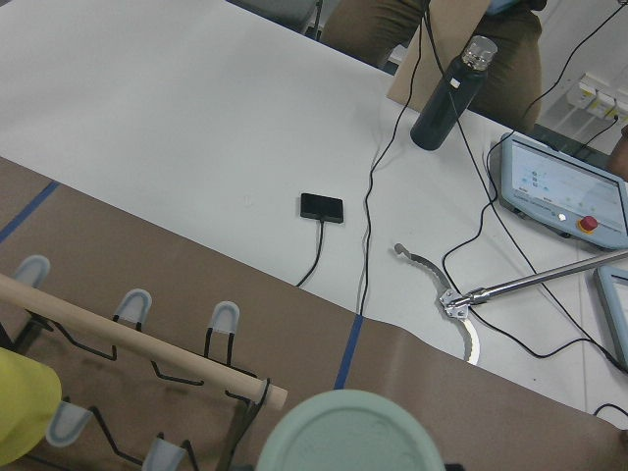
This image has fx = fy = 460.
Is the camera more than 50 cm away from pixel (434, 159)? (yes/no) yes
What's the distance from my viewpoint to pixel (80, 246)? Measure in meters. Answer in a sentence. The depth of pixel (80, 246) is 0.506 m.
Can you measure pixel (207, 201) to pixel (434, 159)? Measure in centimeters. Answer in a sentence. In the real scene, pixel (207, 201) and pixel (434, 159) are separated by 47.5 cm, point to point.
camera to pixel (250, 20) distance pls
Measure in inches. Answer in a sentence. From where the picture was taken, pixel (250, 20) is about 40.7 in away.
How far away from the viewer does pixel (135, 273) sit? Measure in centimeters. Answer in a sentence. The depth of pixel (135, 273) is 50.6 cm.
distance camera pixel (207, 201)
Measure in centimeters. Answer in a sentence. In camera coordinates, pixel (207, 201) has a depth of 71.4 cm.
